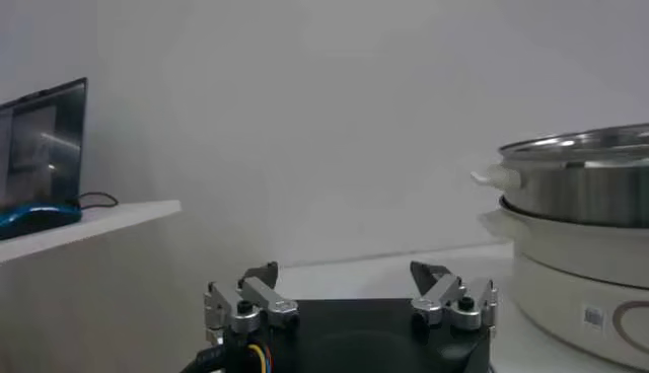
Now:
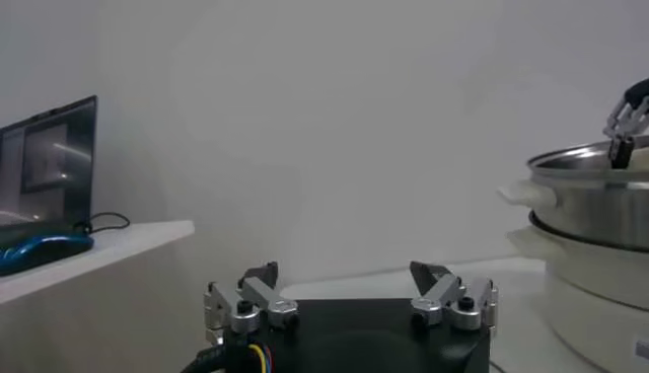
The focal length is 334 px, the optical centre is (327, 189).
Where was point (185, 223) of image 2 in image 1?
[172, 202]
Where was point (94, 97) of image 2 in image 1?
[84, 80]
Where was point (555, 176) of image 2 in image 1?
[521, 159]
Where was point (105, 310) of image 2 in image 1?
[92, 293]
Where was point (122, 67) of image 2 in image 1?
[113, 51]
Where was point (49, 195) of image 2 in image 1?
[37, 175]
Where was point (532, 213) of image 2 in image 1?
[502, 197]
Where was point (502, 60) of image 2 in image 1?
[483, 55]
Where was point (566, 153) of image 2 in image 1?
[535, 143]
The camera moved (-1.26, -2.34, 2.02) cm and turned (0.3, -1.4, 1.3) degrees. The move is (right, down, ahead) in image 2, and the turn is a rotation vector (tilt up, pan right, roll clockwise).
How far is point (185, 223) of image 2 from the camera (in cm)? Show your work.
Match in image 1: (172, 202)
Lens distortion: small
Corrected for the turn = (172, 202) rotated by (-0.3, 1.4, -1.3) degrees = (182, 207)
Disparity in y = 207 − 223 = -16 px
Pixels from centre = 207 − 189 = 18 px
Depth = (focal length × move down − pixels from centre × move ahead) ÷ disparity = (334 × (-2.34) − 18 × 2.02) ÷ (-16) = (-781.56 − 36.36) ÷ (-16) = -817.92 ÷ (-16) = 51.1 cm
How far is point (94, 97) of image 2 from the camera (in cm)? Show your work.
Match in image 1: (84, 80)
Lens distortion: small
Corrected for the turn = (84, 80) rotated by (-0.3, 1.4, -1.3) degrees = (94, 89)
Disparity in y = 89 − 97 = -8 px, too small to triangulate
Estimated depth ≈ 62.6 cm
